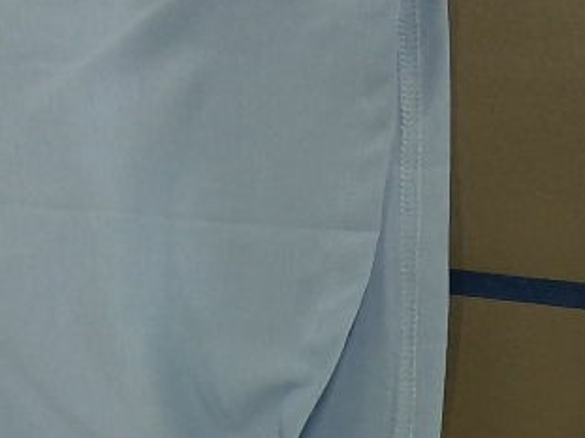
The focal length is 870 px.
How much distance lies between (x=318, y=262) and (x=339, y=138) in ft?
0.162

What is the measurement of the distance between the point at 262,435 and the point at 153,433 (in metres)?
0.043

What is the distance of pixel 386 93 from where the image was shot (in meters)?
0.342

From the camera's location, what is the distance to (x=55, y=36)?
0.375m

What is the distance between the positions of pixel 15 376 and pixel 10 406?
0.041 ft

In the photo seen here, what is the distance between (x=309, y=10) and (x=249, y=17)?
24mm

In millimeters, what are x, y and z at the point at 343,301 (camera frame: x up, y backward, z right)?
(-32, -333, 19)

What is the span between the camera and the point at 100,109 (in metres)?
0.368

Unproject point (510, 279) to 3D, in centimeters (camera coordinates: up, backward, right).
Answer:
(-2.3, -32.4, 8.3)

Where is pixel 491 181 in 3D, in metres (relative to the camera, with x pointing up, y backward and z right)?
(0.015, -0.329, 0.076)

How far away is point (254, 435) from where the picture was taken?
1.109 ft

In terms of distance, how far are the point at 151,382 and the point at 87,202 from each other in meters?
0.078

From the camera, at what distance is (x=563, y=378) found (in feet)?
1.037

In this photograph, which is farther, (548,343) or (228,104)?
(228,104)

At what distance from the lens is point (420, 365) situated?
32.8 centimetres

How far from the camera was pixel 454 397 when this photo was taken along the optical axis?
1.066 feet

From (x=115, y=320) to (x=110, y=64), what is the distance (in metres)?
0.104

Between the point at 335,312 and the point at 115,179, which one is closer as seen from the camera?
the point at 335,312

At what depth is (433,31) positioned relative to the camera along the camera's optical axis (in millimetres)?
340

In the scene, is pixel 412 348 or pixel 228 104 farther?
pixel 228 104

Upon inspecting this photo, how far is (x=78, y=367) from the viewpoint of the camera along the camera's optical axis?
0.356m
